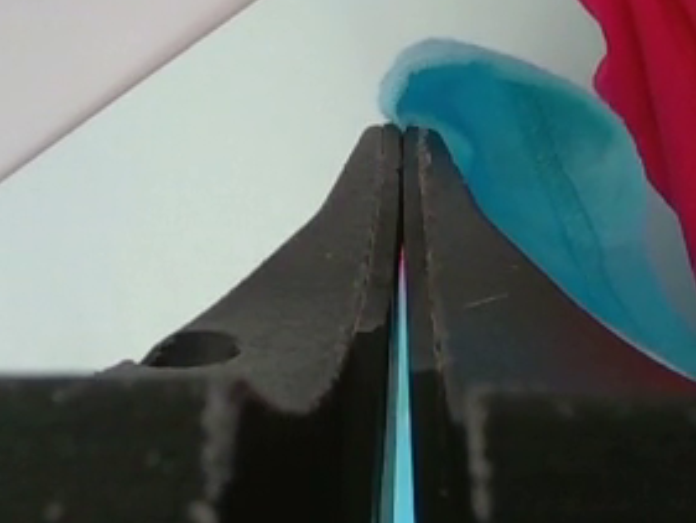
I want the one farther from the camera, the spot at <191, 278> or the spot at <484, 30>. The spot at <191, 278>.
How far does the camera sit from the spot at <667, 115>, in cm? 26.9 cm.
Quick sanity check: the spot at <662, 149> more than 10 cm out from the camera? Yes.
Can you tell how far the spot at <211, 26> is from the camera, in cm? 48.2 cm.
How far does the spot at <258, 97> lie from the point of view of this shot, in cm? 48.6 cm.
